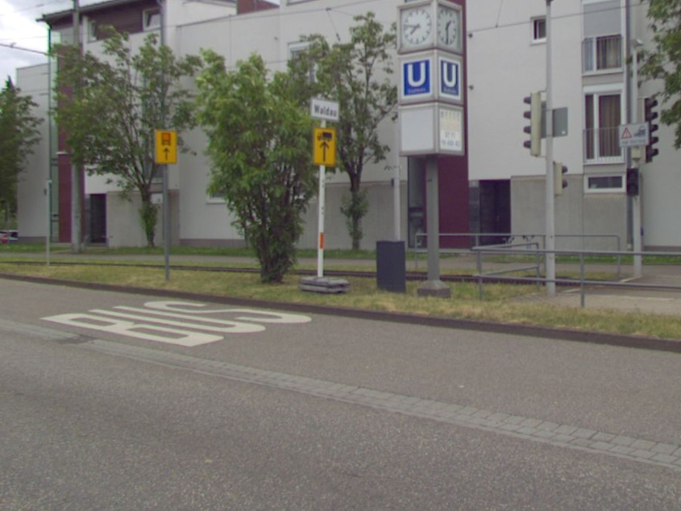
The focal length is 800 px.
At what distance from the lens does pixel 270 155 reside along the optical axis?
14.8m

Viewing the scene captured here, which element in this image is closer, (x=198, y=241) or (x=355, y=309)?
(x=355, y=309)

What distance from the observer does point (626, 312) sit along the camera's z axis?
10480 millimetres

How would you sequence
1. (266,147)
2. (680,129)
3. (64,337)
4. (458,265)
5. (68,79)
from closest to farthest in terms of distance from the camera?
(64,337), (266,147), (680,129), (458,265), (68,79)

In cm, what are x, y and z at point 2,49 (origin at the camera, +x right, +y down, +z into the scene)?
(-1283, -765, 3118)

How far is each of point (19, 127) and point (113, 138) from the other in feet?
46.6

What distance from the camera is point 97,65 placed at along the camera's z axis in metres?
33.1

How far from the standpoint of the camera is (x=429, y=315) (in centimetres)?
1054

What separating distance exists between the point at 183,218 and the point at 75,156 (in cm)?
506

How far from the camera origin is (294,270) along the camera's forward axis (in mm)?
14863

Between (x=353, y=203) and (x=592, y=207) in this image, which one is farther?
(x=353, y=203)

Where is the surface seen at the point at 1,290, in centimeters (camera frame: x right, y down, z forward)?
(-706, 67, 1748)

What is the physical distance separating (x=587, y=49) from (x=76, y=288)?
16.5 m

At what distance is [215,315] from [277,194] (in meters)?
2.33

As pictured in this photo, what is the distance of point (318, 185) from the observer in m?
14.2

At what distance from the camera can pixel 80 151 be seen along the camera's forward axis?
32.5 metres

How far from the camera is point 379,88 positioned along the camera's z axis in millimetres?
28518

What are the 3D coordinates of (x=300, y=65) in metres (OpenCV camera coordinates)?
(-1.36, -6.37, 27.57)

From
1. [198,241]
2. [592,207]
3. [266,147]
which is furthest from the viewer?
[198,241]

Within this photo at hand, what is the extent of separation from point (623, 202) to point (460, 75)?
1299cm

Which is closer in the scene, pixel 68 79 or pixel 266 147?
pixel 266 147

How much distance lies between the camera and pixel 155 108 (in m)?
32.7

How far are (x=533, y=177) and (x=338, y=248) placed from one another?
8130 millimetres
